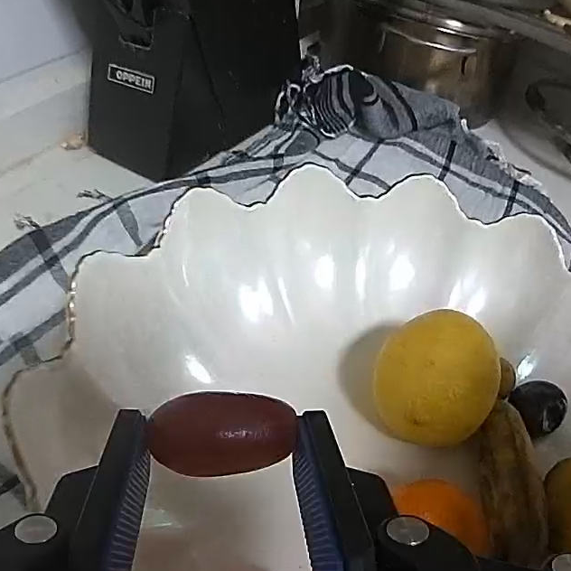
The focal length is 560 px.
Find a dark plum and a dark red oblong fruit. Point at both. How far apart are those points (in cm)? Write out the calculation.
Dark plum: at (541, 407), depth ≈ 21.8 cm
Dark red oblong fruit: at (223, 432), depth ≈ 11.4 cm
Gap across the image ≈ 14.7 cm
Depth gap = 21.8 − 11.4 = 10.4 cm
Total distance = √(gap across the image² + depth gap²) = √(14.7² + 10.4²) = 18.0 cm
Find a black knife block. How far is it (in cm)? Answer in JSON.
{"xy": [176, 7], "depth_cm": 29.7}
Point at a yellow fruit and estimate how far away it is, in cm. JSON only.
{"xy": [434, 376], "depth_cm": 20.2}
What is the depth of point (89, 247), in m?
0.313
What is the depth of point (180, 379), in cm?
23.6
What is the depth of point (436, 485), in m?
0.174
